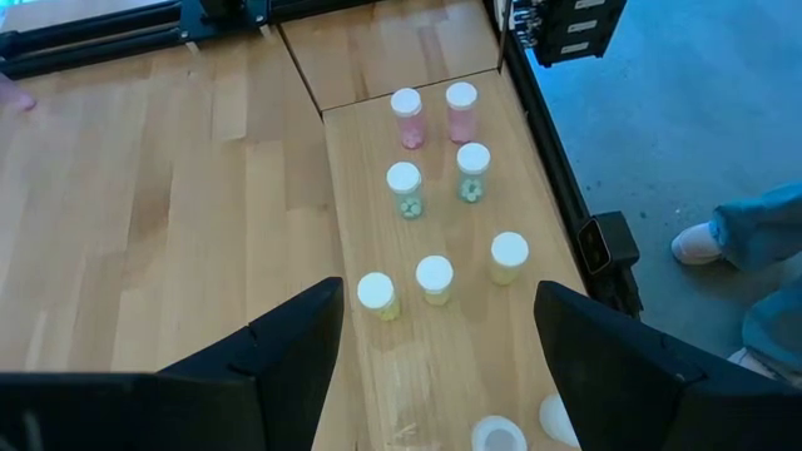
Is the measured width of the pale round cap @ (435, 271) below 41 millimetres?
yes

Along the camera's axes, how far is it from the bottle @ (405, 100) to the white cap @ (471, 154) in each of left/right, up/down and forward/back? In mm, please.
right: 54, down: 53, back: 28

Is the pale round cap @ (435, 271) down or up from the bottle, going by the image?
down

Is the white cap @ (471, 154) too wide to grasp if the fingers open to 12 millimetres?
yes

